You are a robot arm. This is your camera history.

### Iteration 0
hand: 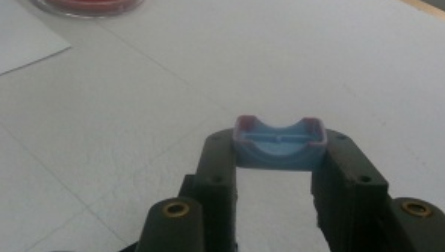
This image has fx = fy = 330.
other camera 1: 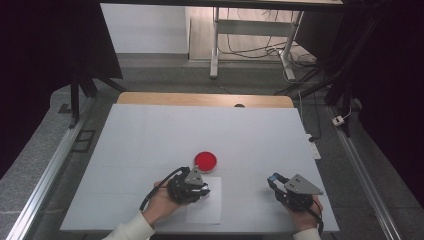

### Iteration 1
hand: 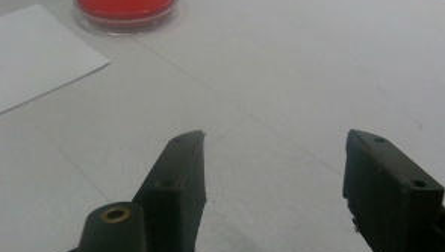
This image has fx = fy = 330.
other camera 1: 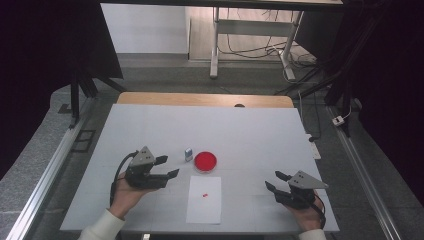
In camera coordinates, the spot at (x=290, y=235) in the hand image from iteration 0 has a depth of 0.145 m.
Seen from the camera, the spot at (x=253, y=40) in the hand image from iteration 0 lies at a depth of 0.254 m.
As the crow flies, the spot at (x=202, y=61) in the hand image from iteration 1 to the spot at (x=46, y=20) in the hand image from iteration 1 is 0.128 m.
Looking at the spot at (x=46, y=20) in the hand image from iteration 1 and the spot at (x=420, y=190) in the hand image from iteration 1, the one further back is the spot at (x=46, y=20) in the hand image from iteration 1.
